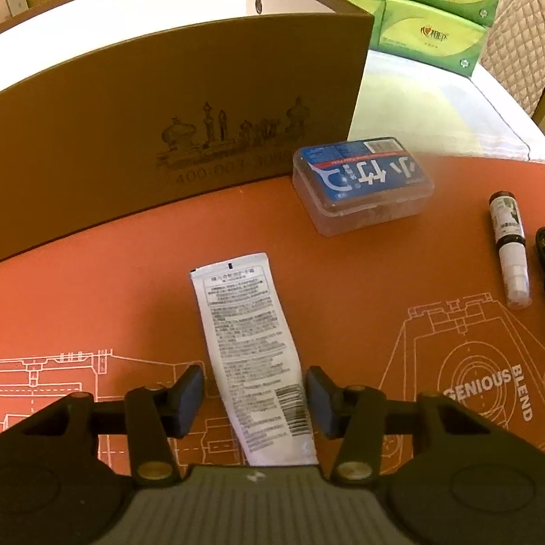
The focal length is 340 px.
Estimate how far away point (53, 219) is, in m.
0.190
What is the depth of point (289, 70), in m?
0.151
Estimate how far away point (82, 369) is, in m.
0.170
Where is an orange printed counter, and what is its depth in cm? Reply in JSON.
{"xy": [92, 292], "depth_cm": 19.2}
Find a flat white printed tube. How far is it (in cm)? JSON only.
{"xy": [247, 346], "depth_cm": 16.4}
